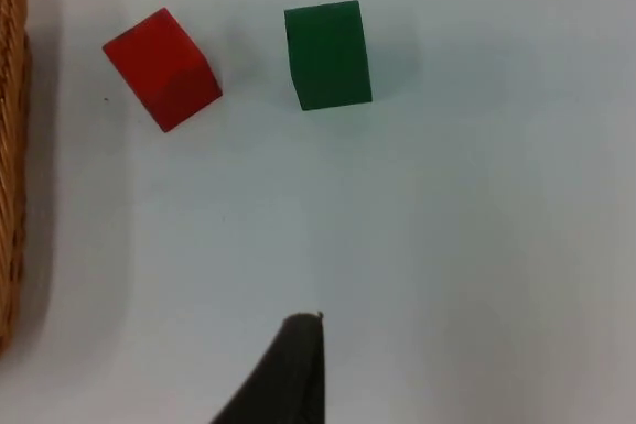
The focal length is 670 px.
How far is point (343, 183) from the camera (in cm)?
44.0
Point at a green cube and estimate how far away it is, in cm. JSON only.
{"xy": [326, 52], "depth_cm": 41.7}
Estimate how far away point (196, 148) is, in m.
0.458
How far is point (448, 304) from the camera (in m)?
0.406
